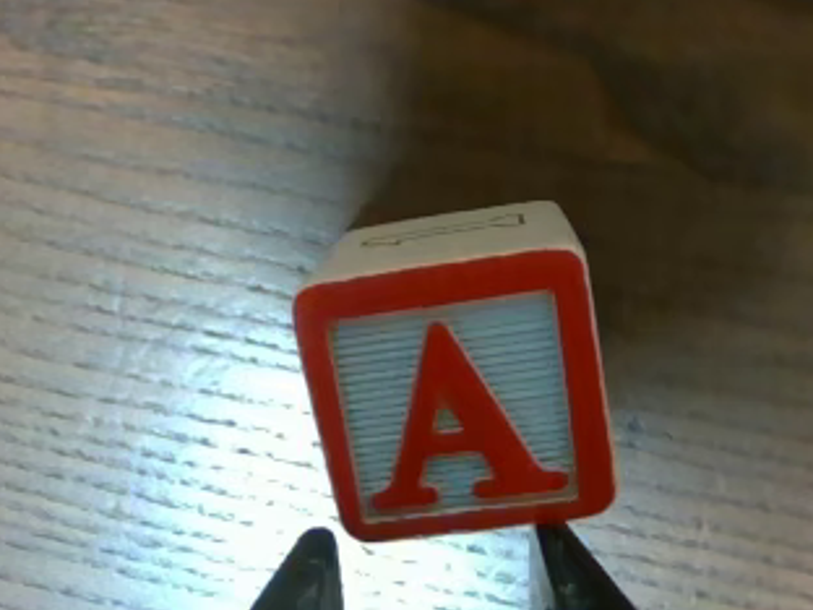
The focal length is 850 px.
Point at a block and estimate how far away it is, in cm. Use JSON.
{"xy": [441, 306], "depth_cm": 8.0}
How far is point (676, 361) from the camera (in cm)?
11.2
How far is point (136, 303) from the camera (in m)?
0.117
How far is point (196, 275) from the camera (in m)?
0.115
